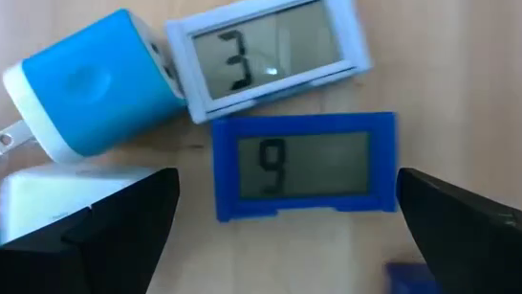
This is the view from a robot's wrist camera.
### Could you tell me how far to the left or right the white block at (x=49, y=202) is from the fingers?
left by 2.8 inches

### According to the camera on the gripper, do we move up or down to point at the blue-and-white plug cube at (x=87, y=85)?
up

### Does the blue-and-white plug cube at (x=87, y=85) lie on the left-hand or right-hand side of the gripper?
left

